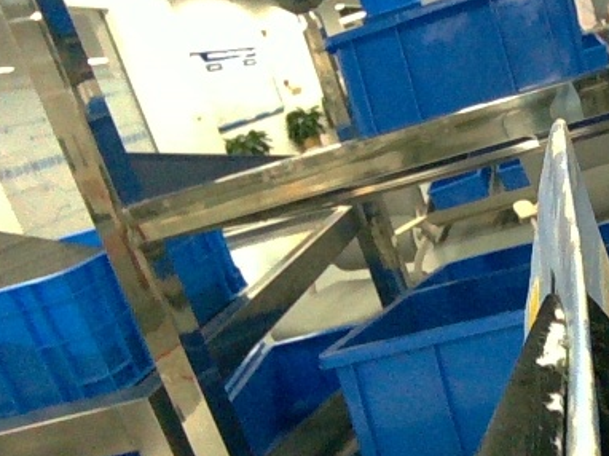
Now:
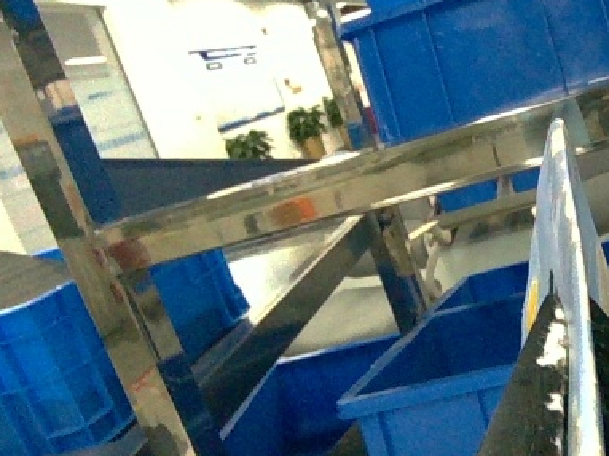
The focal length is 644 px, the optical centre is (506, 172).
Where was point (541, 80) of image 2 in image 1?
[496, 85]
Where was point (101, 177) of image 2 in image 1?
[126, 168]
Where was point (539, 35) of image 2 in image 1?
[495, 48]
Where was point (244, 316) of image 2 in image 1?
[242, 292]
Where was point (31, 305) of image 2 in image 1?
[66, 273]
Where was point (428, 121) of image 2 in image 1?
[401, 122]
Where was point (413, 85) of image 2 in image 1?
[388, 90]
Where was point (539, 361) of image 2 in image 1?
on the gripper
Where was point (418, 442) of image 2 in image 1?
[386, 387]
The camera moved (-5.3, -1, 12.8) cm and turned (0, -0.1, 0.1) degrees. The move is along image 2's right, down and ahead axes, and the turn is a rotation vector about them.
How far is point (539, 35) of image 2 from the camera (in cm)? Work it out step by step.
Match in image 1: (495, 48)
Lens distortion: small
Corrected for the turn = (495, 48) rotated by (0, 0.1, -0.1) degrees = (496, 48)
Shift in x = 496 - 539 = -43 px
Pixels from centre = 496 - 506 = -10 px
Depth = (focal length · move right - pixels from centre · move ahead) / shift = (644 · (-5.3) - (-10) · 12.8) / (-43) = (-3413.2 - (-128)) / (-43) = -3285.2 / (-43) = 76.4 cm
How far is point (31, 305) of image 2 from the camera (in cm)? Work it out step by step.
Match in image 1: (66, 273)
Lens distortion: too large to triangulate
Estimated depth ≈ 62.2 cm
